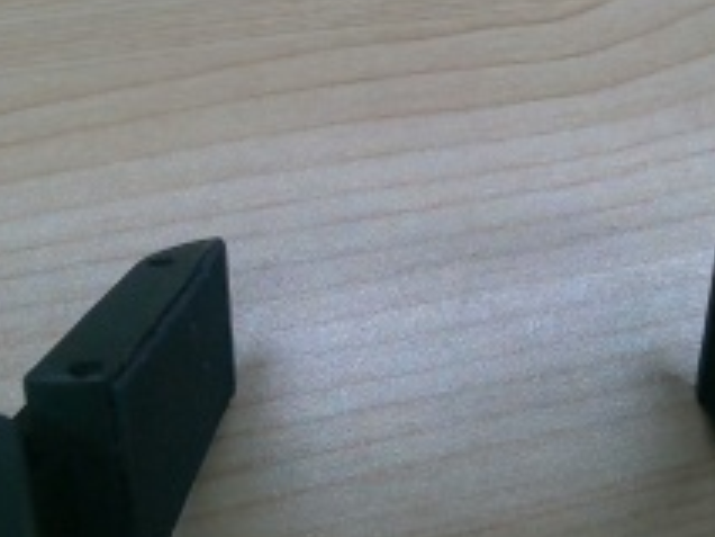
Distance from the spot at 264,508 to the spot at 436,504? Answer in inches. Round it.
1 inch.
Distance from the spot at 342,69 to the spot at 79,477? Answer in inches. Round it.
4 inches.
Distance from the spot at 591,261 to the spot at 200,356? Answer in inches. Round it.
3 inches.
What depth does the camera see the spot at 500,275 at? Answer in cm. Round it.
12 centimetres.
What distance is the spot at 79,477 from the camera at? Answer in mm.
68 millimetres.
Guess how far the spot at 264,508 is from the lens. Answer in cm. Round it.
10 centimetres.
